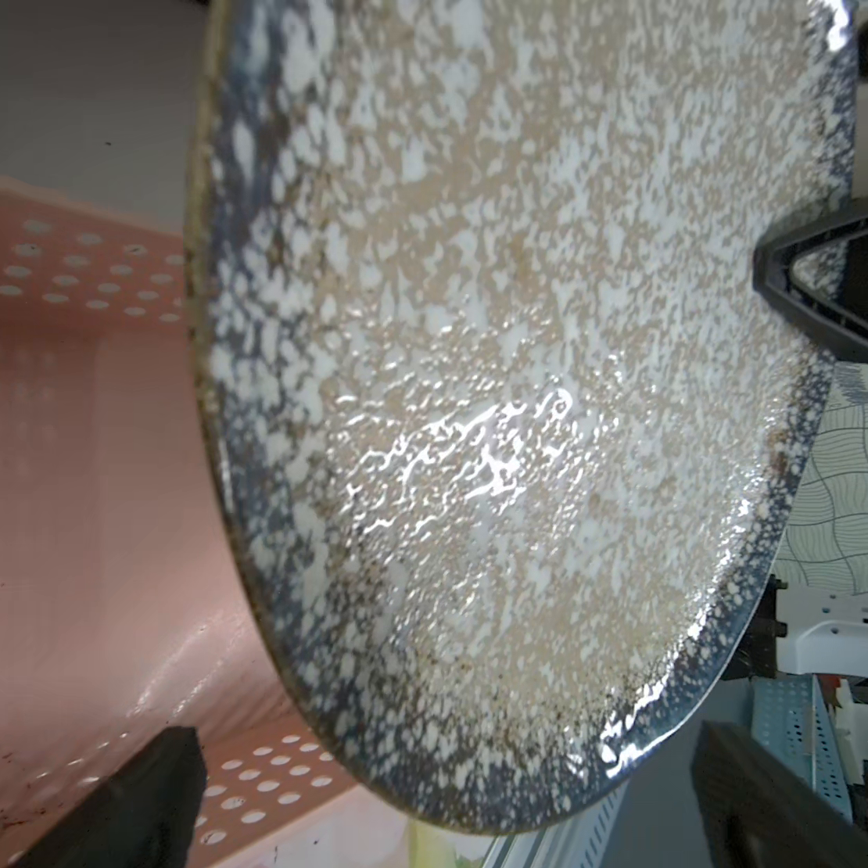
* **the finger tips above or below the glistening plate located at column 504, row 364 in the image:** Below.
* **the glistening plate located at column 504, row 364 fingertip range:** 0.079 metres.
